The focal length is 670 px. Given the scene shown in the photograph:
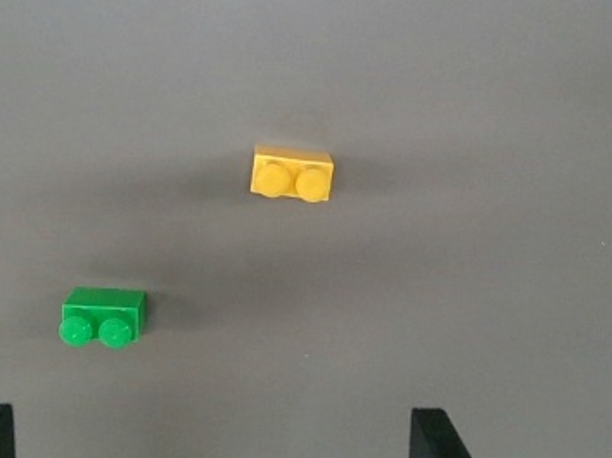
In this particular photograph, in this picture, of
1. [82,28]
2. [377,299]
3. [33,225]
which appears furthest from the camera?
[377,299]

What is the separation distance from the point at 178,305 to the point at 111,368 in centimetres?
8.8

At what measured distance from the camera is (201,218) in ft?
1.856

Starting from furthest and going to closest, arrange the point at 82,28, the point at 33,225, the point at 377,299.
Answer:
1. the point at 377,299
2. the point at 33,225
3. the point at 82,28

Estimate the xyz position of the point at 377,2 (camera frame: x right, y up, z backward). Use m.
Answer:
(0.057, 0.179, -0.522)

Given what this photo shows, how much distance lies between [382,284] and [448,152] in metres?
0.127

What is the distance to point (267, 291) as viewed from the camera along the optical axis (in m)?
0.592

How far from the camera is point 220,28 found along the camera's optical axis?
51.7 centimetres

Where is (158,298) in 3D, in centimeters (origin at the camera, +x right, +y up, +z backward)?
(-13.0, -6.0, -58.6)

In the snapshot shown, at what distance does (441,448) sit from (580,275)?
0.523m

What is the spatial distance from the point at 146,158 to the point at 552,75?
340mm

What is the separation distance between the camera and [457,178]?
574 mm

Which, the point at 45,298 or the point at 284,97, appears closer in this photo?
the point at 284,97

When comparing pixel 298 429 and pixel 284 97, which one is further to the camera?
pixel 298 429

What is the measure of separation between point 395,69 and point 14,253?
0.356 meters

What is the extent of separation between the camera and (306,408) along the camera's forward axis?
632 mm

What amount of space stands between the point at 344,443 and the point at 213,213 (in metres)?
0.254

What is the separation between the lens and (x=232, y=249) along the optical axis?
0.577 m

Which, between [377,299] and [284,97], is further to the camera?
[377,299]

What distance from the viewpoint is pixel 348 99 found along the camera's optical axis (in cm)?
54.4

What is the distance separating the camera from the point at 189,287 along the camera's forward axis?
58.5 cm

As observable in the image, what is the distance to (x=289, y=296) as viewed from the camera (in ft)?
1.953

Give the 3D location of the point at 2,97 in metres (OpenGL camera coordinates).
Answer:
(-0.246, 0.106, -0.519)
